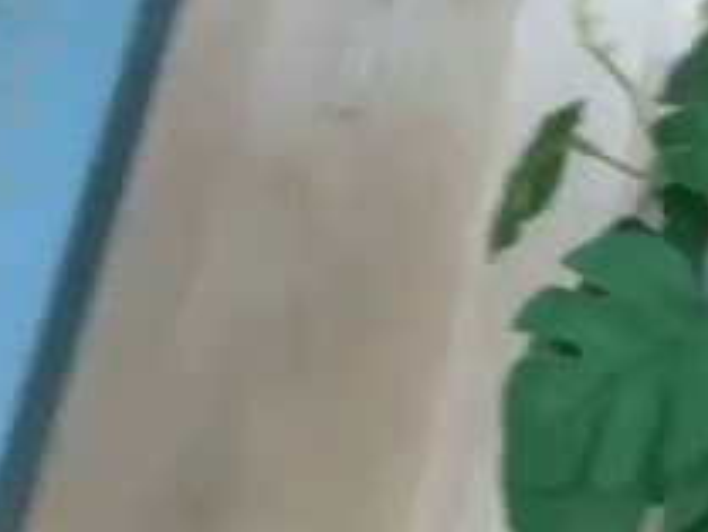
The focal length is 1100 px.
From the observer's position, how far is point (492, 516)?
330 millimetres

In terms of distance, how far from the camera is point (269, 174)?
15.79 inches

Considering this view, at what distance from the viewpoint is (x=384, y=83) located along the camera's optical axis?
399 mm

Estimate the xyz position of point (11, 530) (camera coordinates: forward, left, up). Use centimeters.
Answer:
(21.5, 6.1, -4.9)

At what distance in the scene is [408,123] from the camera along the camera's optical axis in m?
0.390

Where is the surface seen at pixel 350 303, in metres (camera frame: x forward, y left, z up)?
(0.373, 0.000, -0.013)

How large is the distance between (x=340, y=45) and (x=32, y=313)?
21.5 cm

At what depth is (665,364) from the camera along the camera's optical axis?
0.631ft

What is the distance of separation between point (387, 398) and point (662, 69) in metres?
0.142

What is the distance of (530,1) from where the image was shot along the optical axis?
0.390 meters

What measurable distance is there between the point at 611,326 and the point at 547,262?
155 mm

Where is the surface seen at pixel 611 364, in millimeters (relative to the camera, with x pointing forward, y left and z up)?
(198, -47, -18)

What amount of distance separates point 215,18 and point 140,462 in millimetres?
163

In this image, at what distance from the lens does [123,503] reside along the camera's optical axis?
375 millimetres

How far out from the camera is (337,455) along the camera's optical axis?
13.98 inches

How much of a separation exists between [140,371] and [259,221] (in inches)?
2.50

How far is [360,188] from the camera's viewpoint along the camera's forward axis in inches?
15.25
